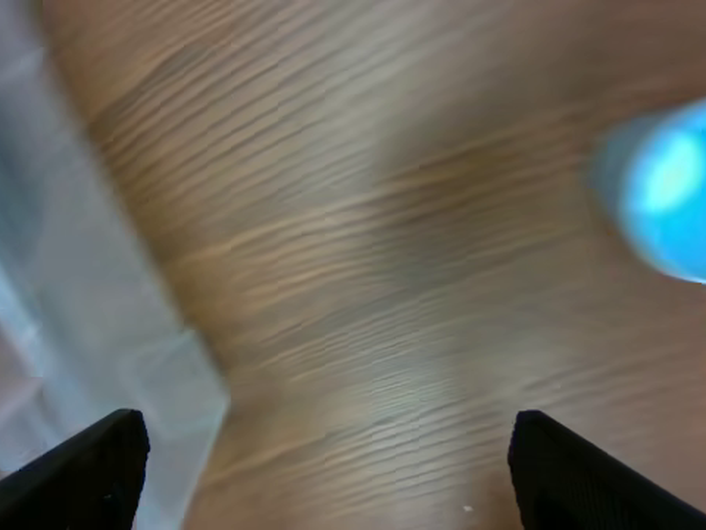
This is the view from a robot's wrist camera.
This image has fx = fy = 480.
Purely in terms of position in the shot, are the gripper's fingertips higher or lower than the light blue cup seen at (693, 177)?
The gripper's fingertips are lower in the shot.
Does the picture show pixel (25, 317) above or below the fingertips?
Pixel (25, 317) appears above the fingertips in the picture.
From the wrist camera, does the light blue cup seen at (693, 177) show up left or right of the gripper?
The light blue cup seen at (693, 177)? right.
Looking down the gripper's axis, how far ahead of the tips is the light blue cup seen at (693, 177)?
Approx. 18.4 cm.
